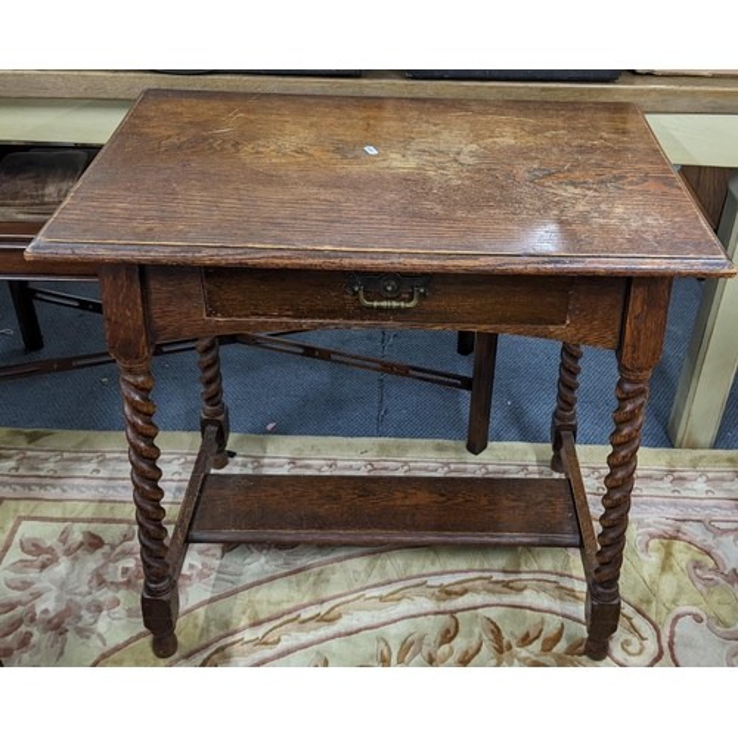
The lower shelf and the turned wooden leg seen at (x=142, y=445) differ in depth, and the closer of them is the turned wooden leg.
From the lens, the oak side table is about 1.62 m away.
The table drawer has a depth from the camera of 1.70 m.
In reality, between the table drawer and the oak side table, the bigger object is the oak side table.
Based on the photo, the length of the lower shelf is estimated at 0.57 m.
